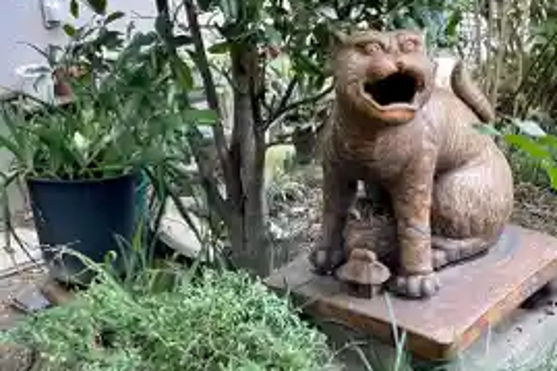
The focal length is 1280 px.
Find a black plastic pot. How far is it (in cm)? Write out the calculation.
Position in the image: (83, 222)
Edges: (42, 249), (137, 185)
Size in the image = sqrt((137 - 42)^2 + (249 - 185)^2) = 115 px
Real size: about 27.9 cm
Distance from the camera = focal length * real size / size in the image = 1280 * 27.9 / 115 = 310.5 cm
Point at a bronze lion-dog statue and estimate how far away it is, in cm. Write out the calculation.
Position in the image: (406, 166)
Edges: (392, 32), (421, 297)
Size in the image = sqrt((421 - 392)^2 + (297 - 32)^2) = 267 px
Real size: about 57.0 cm
Distance from the camera = focal length * real size / size in the image = 1280 * 57.0 / 267 = 273.3 cm
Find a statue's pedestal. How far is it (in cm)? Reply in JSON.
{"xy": [450, 318], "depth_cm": 270.8}
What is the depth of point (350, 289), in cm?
279.8
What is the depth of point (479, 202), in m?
2.856
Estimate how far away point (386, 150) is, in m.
2.636
